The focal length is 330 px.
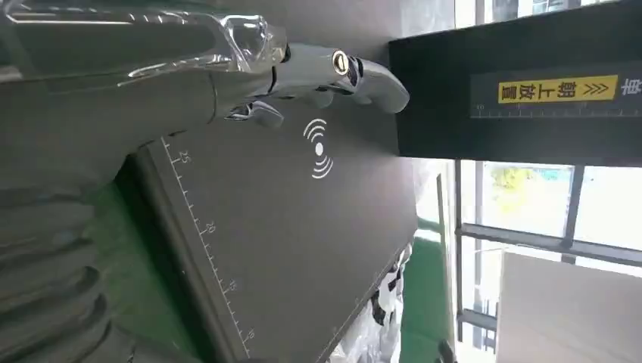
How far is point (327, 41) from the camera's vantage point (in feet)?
0.950

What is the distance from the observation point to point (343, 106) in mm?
320

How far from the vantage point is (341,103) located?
31.8 cm
